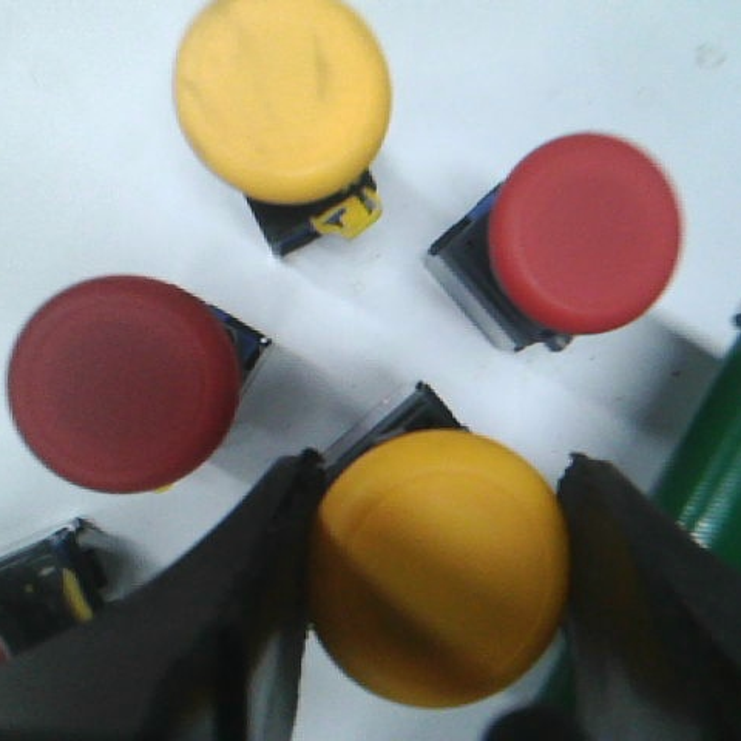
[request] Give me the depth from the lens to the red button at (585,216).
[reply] 14.5 centimetres
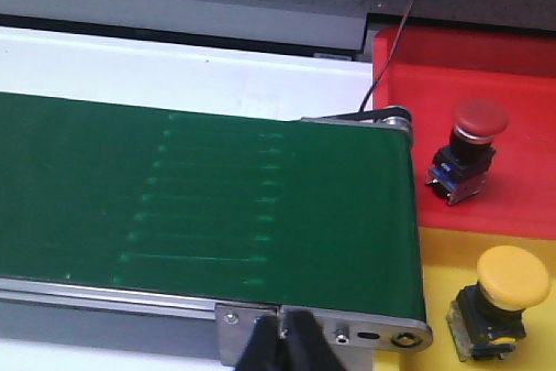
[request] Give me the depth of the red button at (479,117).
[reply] 36.9 centimetres
